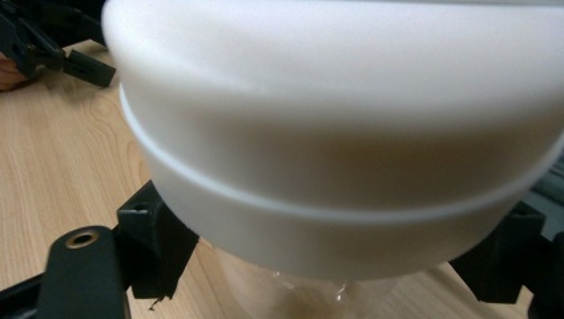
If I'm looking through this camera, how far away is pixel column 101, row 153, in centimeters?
23.0 cm

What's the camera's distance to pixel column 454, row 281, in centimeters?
14.8 cm

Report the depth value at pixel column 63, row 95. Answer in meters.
0.292 m

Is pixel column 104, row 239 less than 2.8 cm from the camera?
No

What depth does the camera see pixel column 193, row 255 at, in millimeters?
165 mm

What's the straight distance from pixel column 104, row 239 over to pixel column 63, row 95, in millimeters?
304 mm

